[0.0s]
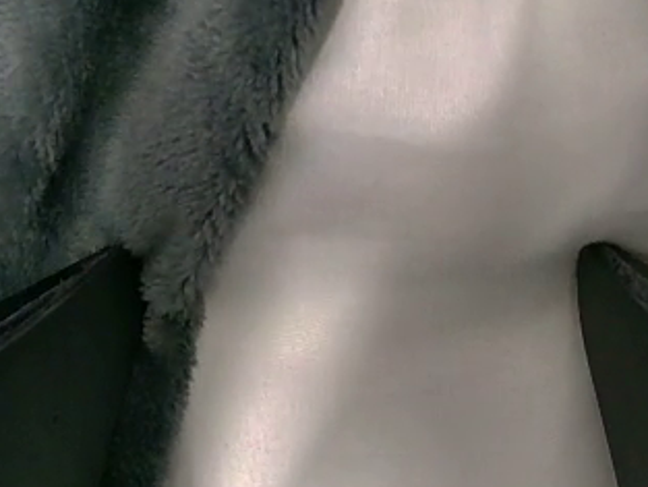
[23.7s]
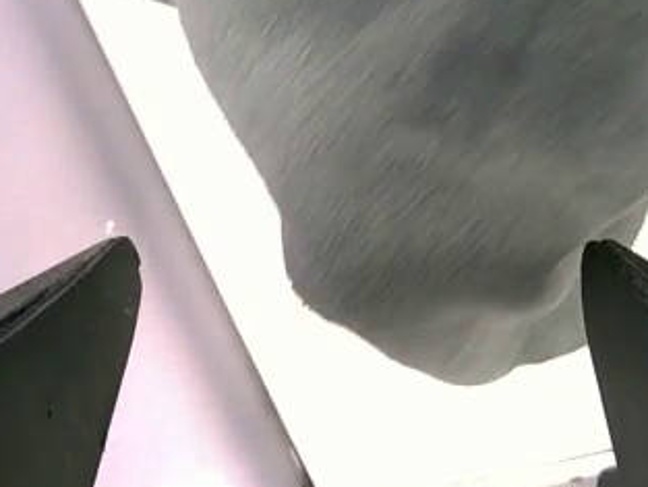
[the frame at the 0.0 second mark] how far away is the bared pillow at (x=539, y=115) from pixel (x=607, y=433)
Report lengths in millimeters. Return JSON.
{"result_mm": 52}
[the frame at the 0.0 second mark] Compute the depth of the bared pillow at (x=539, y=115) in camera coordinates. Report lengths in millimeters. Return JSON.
{"result_mm": 127}
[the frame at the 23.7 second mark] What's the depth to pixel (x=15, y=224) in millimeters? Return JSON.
{"result_mm": 418}
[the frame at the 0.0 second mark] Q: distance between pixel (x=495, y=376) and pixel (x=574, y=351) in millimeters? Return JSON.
{"result_mm": 15}
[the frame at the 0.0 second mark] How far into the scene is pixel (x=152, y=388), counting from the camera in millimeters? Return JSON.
{"result_mm": 154}
